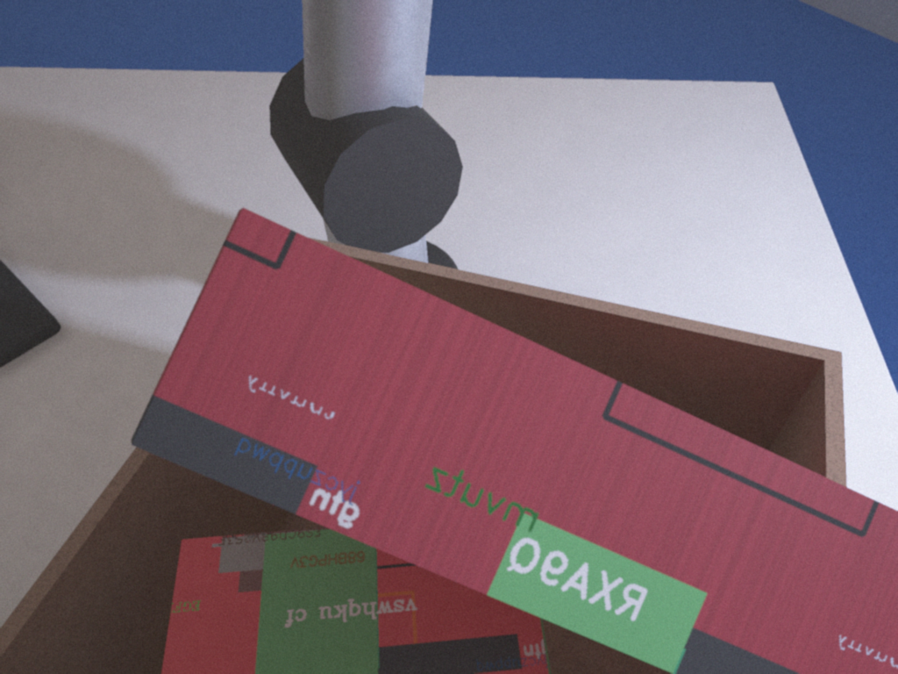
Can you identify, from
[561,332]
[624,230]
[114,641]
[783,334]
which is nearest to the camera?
[114,641]

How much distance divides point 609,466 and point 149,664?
0.991 feet

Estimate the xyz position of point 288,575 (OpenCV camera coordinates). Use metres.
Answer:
(-0.065, 0.096, 0.267)

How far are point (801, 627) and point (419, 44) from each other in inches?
13.97

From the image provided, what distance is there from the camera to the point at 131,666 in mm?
325

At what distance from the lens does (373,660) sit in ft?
0.814

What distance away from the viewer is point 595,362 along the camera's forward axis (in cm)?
37.7

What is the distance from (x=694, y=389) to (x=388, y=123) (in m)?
0.233

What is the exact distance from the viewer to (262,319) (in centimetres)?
14.2

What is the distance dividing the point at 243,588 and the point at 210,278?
0.556 ft

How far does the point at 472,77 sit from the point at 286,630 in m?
0.747

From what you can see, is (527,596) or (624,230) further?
(624,230)

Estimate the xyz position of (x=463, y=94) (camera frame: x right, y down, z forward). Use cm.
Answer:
(1.8, -30.0, 82.2)

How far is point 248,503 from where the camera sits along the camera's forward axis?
15.78 inches

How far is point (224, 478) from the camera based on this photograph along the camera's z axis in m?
0.141

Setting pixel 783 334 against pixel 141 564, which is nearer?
pixel 141 564

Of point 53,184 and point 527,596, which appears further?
point 53,184

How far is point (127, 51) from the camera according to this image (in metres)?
2.871

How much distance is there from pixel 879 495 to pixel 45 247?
75.4 cm

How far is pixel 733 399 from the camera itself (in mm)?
362

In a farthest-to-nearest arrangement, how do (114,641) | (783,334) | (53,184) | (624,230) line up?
(53,184) → (624,230) → (783,334) → (114,641)

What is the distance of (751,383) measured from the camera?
0.348 m

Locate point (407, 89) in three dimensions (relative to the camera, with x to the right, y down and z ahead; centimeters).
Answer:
(-2.5, -15.1, 40.6)
